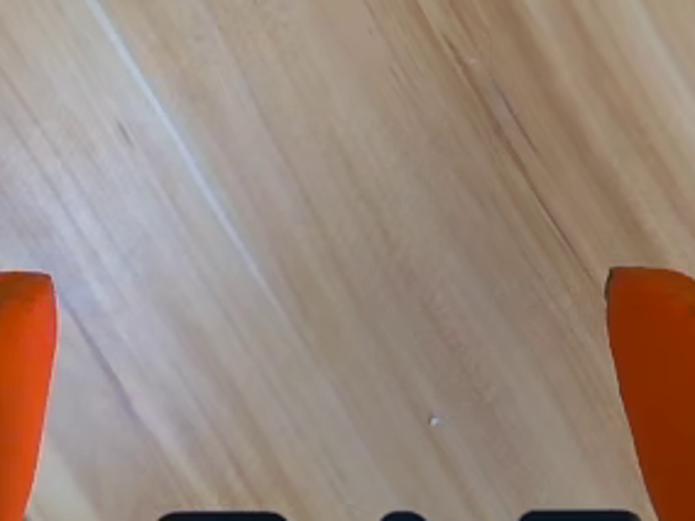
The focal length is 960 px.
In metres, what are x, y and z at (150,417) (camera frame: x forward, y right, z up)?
(0.328, -0.068, -0.054)

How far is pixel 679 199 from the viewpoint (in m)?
0.342

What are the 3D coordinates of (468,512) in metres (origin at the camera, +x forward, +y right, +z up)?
(0.343, 0.043, -0.089)

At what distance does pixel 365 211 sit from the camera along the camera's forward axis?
33.1cm

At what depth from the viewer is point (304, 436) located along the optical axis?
1.097 ft

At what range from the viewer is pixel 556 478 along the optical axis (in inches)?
13.58

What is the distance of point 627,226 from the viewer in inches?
13.42

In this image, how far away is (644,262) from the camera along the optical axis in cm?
34.3

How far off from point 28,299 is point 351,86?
8.50 inches

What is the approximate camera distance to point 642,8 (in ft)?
1.102

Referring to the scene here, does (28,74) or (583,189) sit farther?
(583,189)

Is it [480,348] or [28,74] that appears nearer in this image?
[28,74]

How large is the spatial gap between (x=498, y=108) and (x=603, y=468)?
0.133 meters

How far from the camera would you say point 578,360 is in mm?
343

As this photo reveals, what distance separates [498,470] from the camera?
0.343 m

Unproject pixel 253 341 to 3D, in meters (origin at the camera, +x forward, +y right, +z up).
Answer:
(0.330, -0.033, -0.028)

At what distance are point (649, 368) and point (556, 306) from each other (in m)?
0.208

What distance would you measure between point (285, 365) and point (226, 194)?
62 mm

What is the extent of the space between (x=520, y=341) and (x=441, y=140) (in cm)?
7.5
